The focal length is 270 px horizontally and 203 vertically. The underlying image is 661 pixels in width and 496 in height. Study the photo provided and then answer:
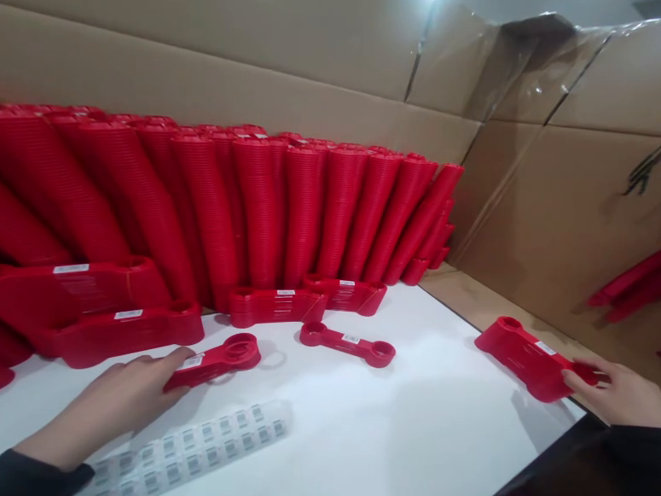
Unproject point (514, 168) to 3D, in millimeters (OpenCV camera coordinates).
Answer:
(386, -219, 555)

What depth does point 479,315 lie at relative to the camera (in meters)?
0.52

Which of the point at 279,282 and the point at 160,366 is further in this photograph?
the point at 279,282

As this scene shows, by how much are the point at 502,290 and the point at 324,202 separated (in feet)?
1.70

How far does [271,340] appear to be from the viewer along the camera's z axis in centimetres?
41.0

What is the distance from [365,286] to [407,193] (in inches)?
8.81

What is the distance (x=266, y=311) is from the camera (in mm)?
429

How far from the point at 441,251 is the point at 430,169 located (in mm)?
289

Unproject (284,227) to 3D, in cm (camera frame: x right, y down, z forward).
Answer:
(-6.8, -4.0, 42.3)

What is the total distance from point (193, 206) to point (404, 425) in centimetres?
43.7

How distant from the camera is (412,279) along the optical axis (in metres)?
0.60

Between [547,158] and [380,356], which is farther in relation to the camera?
[547,158]

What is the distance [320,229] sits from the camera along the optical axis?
0.45m

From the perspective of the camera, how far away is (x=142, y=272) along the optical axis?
32.3 cm

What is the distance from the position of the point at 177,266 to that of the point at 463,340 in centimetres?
48.2

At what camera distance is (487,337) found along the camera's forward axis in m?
0.43

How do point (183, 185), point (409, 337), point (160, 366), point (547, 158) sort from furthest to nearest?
point (547, 158) > point (409, 337) > point (183, 185) > point (160, 366)

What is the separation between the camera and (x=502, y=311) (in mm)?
544

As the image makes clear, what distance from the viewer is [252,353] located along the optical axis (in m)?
0.30

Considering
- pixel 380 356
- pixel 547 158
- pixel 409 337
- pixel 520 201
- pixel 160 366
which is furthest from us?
pixel 520 201

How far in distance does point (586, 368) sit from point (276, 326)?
0.44 meters

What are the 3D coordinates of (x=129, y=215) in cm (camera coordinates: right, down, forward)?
(-22.7, -4.7, 33.5)
